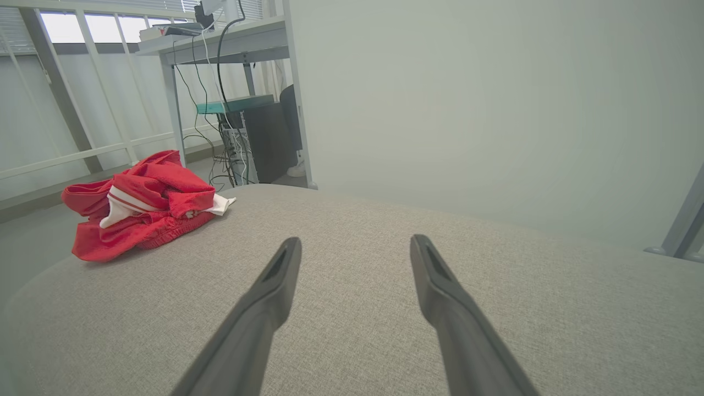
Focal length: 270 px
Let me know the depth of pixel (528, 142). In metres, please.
The distance from the camera to pixel (528, 142) is 0.608 meters.
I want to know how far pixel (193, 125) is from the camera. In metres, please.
From where the picture was taken, pixel (193, 125) is about 2.536 meters away.
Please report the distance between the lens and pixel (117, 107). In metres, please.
Seen from the camera, pixel (117, 107) lies at a depth of 2.062 meters.
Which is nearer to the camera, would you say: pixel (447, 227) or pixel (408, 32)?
Comparing how far pixel (447, 227) and pixel (408, 32) are from the camera, the nearer is pixel (447, 227).
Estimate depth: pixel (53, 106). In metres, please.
The distance from the camera to pixel (53, 106) comes out to 1.876 meters.
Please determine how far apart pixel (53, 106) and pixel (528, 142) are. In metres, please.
Pixel (528, 142) lies at a distance from pixel (53, 106) of about 2.951 meters.
